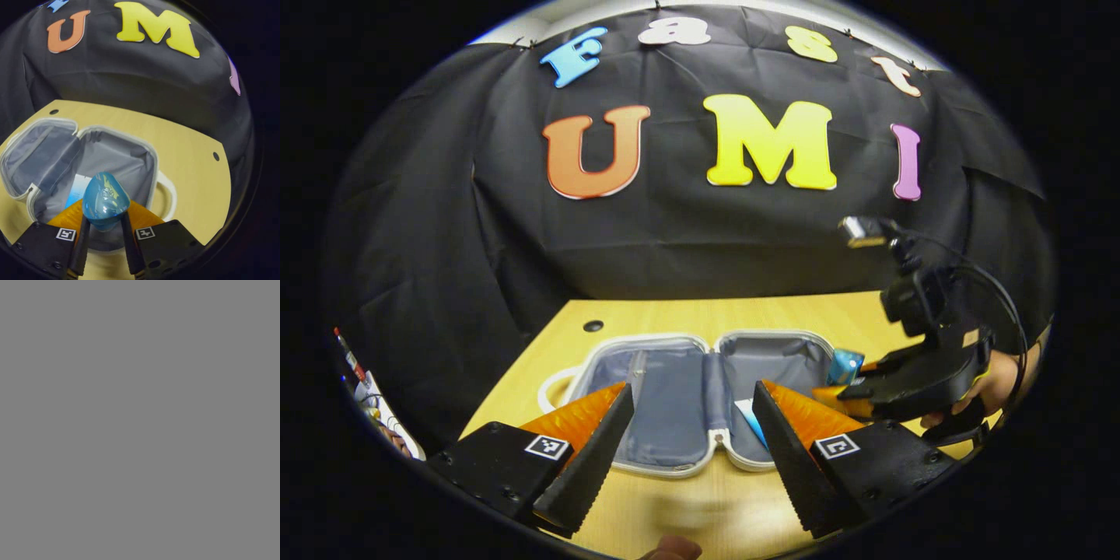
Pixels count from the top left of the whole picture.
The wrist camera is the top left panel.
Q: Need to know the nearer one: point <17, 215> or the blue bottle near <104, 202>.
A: blue bottle near <104, 202>
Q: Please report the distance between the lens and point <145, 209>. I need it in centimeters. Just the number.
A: 10.7
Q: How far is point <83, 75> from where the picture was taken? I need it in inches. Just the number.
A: 20.0
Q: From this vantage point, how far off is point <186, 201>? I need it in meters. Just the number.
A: 0.278
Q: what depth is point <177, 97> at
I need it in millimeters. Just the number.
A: 492
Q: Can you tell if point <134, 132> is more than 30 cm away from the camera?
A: yep
